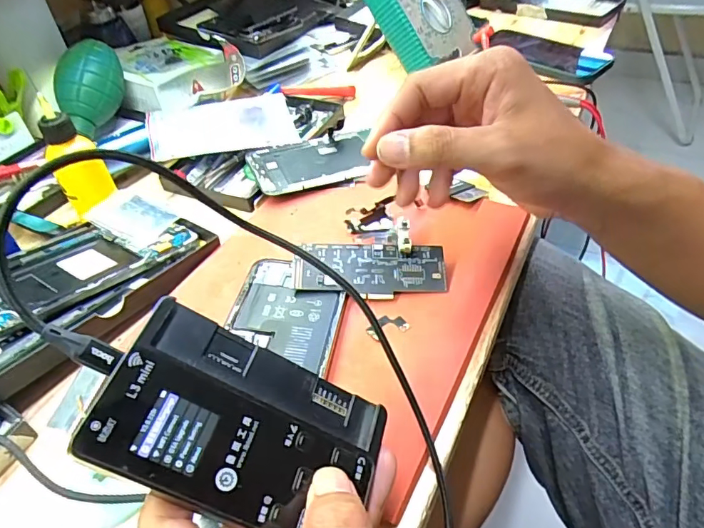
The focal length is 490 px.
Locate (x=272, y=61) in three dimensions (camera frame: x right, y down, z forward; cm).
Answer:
(-9.0, -22.7, 55.1)

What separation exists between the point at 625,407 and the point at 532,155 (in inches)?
8.86

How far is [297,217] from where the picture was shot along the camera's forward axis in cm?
38.7

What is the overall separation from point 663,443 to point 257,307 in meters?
0.297

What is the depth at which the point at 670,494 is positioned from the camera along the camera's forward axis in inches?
13.42

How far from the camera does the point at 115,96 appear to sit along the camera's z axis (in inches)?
19.56

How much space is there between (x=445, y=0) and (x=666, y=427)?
0.461 meters

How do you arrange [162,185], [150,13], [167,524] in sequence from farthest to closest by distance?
[150,13] > [162,185] > [167,524]

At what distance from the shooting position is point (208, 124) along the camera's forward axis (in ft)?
1.537

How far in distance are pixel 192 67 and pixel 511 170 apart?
0.416 meters

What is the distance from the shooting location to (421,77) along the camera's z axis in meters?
0.256

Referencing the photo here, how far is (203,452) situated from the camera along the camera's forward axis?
17.3 centimetres

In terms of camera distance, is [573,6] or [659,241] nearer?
[659,241]

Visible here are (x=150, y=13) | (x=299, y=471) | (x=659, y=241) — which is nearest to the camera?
(x=299, y=471)

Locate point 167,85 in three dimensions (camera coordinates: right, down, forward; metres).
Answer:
(-0.195, -0.188, 0.518)

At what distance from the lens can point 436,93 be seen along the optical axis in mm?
260

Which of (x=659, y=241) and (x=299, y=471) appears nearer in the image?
(x=299, y=471)

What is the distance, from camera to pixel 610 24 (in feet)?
2.141

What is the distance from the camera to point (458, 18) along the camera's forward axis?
53.8cm

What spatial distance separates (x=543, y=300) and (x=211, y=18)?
1.748 feet

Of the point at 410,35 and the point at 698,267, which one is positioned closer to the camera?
the point at 698,267

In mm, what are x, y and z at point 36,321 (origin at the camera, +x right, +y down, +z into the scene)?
(-107, 19, 166)

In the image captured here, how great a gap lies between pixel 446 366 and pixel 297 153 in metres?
0.243
